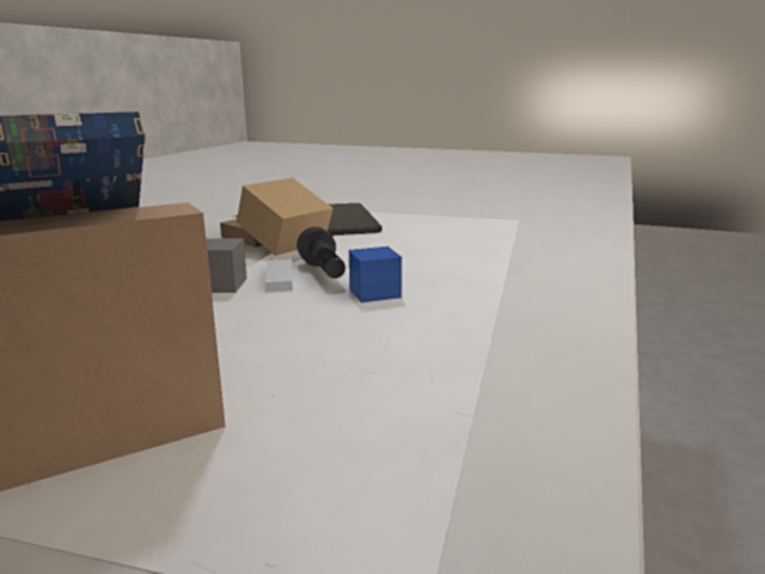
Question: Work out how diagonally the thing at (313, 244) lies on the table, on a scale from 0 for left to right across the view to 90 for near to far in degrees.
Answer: 71

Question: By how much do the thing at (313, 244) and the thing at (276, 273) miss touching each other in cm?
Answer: 1.0

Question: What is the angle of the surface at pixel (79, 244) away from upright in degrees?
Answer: 0

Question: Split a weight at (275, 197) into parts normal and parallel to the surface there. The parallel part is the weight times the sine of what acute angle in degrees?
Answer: 22

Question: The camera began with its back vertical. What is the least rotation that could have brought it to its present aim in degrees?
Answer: 19

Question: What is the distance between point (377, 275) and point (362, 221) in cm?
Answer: 26.4

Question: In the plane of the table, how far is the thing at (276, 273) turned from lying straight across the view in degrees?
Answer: 81

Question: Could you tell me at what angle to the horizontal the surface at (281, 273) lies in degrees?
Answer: 0

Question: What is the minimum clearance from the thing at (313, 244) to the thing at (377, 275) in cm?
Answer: 0.5

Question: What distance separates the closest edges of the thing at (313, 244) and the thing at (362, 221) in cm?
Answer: 10.0

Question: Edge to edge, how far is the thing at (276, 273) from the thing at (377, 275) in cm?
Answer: 5.1

